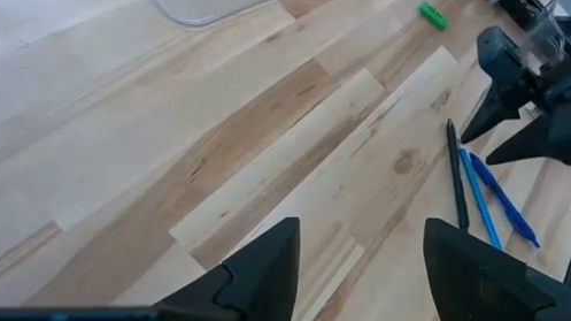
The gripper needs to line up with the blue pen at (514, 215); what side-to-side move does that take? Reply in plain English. The lateral move that lines the hand up with the blue pen at (514, 215) is 20.6 centimetres to the right.
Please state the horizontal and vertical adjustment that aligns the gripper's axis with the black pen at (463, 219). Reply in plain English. The sideways and vertical offset from the gripper's axis to the black pen at (463, 219) is 13.3 centimetres to the right and 13.5 centimetres down.
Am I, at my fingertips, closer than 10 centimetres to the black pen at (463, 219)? no
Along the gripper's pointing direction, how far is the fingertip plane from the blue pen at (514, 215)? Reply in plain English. Counting only the direction the gripper points, the blue pen at (514, 215) is ahead of the jaw tips by 30.8 centimetres.
